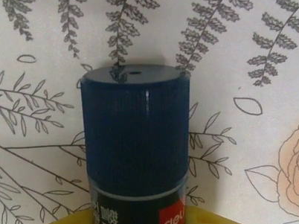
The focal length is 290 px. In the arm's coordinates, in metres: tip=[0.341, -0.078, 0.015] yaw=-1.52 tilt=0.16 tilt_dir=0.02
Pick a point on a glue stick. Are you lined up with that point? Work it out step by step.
Glue stick: at (136, 161)
Where the gripper would land: (138, 222)
Gap right in the picture ≈ 0.001 m
Gap up in the picture ≈ 0.032 m
Picture right, in the arm's axes = (cos(yaw), sin(yaw)) = (cos(-1.52), sin(-1.52)) = (0.051, -0.999)
Picture up, in the arm's axes = (-sin(yaw), cos(yaw)) = (0.999, 0.051)
Move = gap right × picture right + gap up × picture up = 0.001 × (0.051, -0.999) + 0.032 × (0.999, 0.051) = (0.032, 0.001) m
New position = tip + move = (0.341, -0.078) + (0.032, 0.001) = (0.373, -0.077) m
Length of the move = √(0.032² + 0.001²) = 0.032 m
Lined up (within 0.02 m)? 0.032 ≥ 0.02, so no
